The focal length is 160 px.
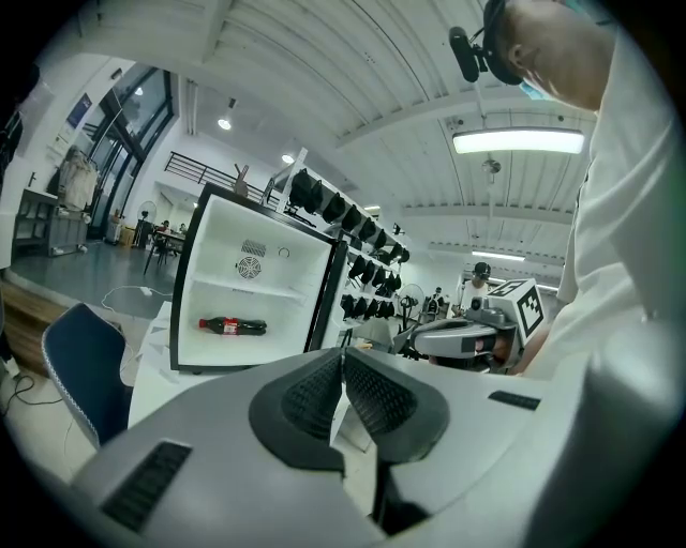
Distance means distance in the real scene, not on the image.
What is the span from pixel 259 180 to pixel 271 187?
2.733 m

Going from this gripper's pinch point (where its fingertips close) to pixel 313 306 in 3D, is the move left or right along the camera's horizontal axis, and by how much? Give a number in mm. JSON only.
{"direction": "left", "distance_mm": 103}

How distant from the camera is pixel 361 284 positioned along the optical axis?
2.054m

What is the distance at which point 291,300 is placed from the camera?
2.026 ft

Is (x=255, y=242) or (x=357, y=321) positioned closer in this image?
(x=255, y=242)

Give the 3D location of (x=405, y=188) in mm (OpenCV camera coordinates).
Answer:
(1083, -1430, 2486)

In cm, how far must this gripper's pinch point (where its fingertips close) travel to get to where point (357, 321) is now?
201.5

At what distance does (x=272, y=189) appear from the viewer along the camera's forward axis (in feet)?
4.672

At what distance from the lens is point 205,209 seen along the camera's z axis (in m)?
0.273

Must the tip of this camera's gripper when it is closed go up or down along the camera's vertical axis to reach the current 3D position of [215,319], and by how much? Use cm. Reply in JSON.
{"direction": "down", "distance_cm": 10.6}

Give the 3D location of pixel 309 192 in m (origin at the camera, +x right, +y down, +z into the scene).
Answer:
(-0.228, -0.556, 1.039)

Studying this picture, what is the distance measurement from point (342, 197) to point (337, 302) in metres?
1.090

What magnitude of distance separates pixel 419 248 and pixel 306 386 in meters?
4.457

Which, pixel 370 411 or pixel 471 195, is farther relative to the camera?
pixel 471 195

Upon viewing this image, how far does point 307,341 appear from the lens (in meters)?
0.520

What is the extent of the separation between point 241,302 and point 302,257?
0.946ft

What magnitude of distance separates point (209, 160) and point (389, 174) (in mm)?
4614

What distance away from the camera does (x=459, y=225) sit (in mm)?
2823

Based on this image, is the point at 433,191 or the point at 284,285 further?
the point at 433,191

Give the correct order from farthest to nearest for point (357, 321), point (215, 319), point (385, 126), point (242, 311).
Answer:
1. point (357, 321)
2. point (385, 126)
3. point (242, 311)
4. point (215, 319)

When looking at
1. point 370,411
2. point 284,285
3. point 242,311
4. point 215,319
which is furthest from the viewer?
point 284,285

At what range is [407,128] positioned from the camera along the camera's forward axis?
134.7cm

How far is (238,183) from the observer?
0.892 meters

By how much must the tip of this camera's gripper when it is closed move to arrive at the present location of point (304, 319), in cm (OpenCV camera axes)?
(-13.5, 10.8, 42.1)

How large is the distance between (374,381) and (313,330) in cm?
47.6

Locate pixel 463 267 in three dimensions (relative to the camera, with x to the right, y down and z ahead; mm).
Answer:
(2959, -127, 3414)

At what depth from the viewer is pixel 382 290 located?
229.6cm
